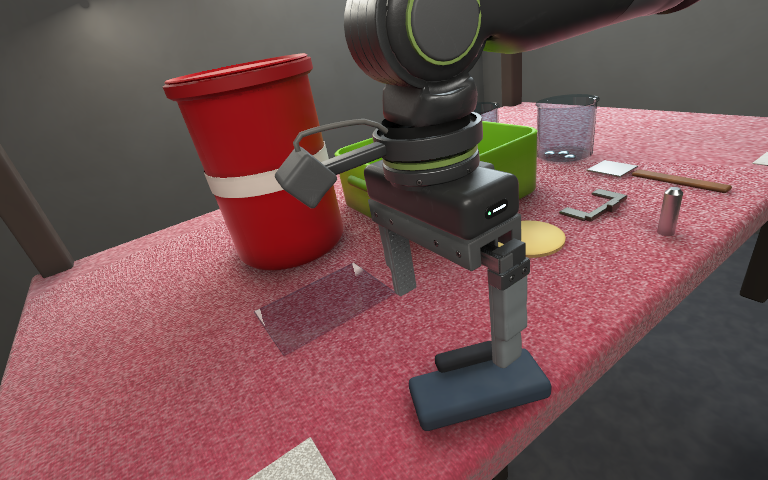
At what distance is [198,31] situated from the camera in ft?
5.57

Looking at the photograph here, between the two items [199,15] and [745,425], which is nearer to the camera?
[745,425]

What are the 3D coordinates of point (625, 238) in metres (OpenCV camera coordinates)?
(0.332, -0.002, 0.548)

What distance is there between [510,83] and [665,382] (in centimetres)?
104.1

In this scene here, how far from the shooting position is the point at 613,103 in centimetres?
206.0

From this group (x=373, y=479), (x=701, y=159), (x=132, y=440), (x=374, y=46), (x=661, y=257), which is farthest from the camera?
(x=701, y=159)

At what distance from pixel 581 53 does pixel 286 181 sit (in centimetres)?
237.0

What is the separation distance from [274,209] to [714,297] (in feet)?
5.52

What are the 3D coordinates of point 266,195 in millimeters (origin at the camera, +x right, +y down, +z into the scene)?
(-165, -62, 559)

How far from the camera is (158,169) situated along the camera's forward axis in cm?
177.7

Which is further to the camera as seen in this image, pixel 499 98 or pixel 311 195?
pixel 499 98

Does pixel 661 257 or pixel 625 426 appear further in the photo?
pixel 625 426

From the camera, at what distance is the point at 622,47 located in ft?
6.31

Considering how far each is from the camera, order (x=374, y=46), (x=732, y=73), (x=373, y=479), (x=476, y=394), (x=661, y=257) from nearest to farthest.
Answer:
1. (x=374, y=46)
2. (x=373, y=479)
3. (x=476, y=394)
4. (x=661, y=257)
5. (x=732, y=73)

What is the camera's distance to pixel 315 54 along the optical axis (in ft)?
6.58

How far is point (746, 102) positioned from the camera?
5.352 feet

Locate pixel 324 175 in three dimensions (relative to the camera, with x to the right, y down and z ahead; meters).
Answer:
(-0.033, -0.036, 0.219)

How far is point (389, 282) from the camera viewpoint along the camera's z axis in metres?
0.55

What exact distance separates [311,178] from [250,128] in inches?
13.59

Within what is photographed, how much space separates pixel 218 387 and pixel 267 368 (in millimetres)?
53

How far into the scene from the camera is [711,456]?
1.01m

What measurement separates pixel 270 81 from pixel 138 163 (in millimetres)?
1545

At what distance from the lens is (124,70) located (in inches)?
62.98
